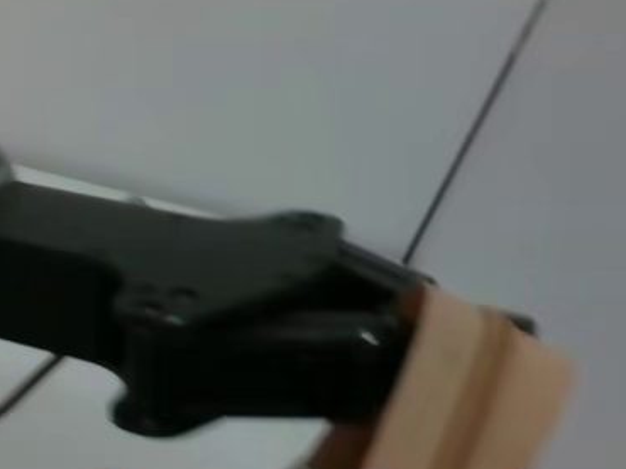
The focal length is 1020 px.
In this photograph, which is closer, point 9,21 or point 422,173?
point 9,21

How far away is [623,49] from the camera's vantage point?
64.1 cm

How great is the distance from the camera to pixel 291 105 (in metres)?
0.745

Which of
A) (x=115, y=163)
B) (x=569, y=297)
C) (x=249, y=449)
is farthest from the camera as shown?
(x=115, y=163)

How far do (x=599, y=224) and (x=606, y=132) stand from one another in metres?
0.058

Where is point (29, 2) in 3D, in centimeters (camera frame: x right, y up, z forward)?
(-18.3, 14.9, 66.8)

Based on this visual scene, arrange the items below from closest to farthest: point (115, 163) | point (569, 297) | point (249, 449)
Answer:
point (249, 449) → point (569, 297) → point (115, 163)

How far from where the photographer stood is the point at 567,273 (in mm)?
645

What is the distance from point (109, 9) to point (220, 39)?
7.7 cm

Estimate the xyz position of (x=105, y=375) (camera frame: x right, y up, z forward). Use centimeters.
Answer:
(-11.4, -7.7, 56.0)

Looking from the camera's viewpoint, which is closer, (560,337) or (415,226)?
(560,337)

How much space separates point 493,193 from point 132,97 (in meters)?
0.264

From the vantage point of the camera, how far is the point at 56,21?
67.7 cm

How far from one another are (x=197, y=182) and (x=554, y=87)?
263mm

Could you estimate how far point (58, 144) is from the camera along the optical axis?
72.5cm

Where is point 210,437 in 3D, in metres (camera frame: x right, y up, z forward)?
(-0.056, -0.110, 0.550)

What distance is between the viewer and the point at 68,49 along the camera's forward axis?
690 millimetres

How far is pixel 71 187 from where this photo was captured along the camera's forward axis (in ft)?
2.353

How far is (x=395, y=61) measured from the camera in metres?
0.742

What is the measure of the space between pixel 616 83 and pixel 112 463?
0.377 meters

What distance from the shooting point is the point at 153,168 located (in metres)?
0.750

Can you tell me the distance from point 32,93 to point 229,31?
140 millimetres

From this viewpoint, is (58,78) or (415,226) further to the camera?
(415,226)
